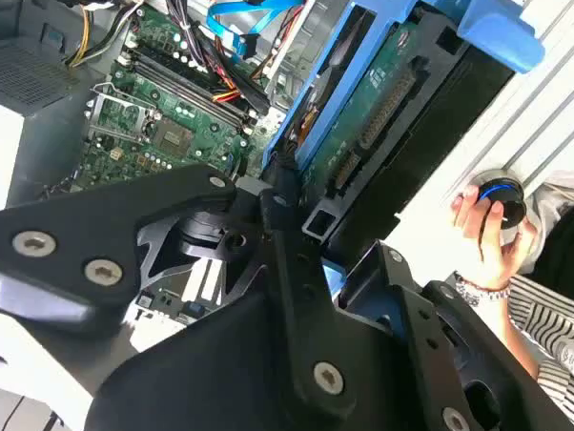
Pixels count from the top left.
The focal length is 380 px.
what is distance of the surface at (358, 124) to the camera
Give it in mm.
About 126 mm.
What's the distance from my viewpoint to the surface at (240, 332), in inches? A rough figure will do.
About 3 in.
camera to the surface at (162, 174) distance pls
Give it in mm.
About 100 mm.
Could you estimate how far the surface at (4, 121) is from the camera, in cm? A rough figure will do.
About 31 cm.
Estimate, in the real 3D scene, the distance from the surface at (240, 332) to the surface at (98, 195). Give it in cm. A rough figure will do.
About 4 cm.
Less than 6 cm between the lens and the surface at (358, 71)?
No.
